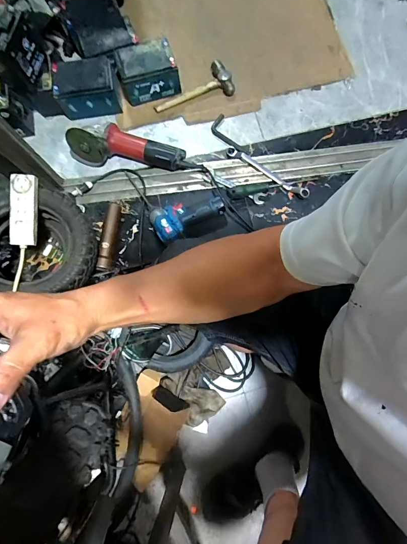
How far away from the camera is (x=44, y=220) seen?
2.631 ft

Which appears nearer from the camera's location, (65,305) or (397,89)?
(65,305)

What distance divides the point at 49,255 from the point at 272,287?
660 millimetres

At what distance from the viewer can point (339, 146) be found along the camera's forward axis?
893 mm

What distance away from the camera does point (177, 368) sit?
79.0cm

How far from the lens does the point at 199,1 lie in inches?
40.00

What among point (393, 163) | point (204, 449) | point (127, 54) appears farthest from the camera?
point (127, 54)

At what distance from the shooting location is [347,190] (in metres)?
0.300

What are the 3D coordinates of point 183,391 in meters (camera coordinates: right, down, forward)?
(-0.047, 0.303, 0.813)

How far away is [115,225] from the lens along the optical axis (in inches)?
34.34

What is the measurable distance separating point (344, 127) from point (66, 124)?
31.00 inches

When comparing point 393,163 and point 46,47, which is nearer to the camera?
point 393,163

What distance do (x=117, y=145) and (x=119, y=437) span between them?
74.6cm

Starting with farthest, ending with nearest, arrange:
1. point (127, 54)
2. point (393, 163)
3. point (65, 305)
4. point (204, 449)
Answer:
1. point (127, 54)
2. point (204, 449)
3. point (65, 305)
4. point (393, 163)

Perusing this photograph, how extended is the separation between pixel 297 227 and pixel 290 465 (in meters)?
0.596

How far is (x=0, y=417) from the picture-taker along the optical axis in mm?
274

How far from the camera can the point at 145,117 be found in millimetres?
934

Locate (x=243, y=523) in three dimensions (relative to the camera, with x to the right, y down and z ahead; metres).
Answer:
(0.101, 0.619, 0.773)

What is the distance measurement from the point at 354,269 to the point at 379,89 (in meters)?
0.927

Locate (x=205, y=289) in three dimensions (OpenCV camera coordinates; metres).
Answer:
(0.004, 0.021, 0.382)

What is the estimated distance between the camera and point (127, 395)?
80.3cm

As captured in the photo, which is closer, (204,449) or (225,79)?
(204,449)

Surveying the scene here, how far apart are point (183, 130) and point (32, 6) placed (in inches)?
17.27
